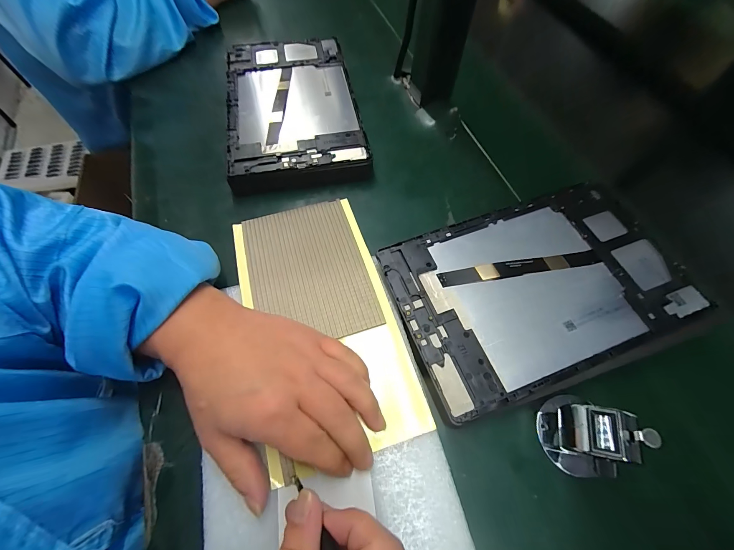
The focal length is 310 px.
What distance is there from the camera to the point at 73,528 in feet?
0.592

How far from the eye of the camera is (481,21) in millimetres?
886

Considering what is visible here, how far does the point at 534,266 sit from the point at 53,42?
582 millimetres

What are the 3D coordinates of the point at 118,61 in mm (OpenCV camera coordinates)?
(-307, -264, 386)

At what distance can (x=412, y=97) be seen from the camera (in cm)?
41.9

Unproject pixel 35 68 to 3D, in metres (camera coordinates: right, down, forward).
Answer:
(-0.488, -0.305, 0.459)

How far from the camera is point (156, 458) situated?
22.8 centimetres

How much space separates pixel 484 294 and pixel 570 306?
0.229 ft

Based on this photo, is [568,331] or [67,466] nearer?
[67,466]

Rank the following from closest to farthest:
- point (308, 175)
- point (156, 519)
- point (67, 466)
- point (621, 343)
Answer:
point (67, 466) < point (156, 519) < point (621, 343) < point (308, 175)

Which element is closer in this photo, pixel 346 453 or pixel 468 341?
pixel 346 453

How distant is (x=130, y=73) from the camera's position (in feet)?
1.329

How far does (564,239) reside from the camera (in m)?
0.282

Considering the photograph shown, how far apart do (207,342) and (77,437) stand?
4.12 inches

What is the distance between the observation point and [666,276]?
10.42 inches

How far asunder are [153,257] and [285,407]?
0.446 feet

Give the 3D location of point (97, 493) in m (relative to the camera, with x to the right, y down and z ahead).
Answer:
(-0.170, 0.139, 0.198)

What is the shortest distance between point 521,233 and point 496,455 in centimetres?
18.6

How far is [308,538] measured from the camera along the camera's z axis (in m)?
0.162

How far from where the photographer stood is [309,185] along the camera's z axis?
0.336 meters

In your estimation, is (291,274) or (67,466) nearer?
(67,466)

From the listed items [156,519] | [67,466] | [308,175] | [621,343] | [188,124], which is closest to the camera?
[67,466]

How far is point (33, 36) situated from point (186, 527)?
0.536 metres
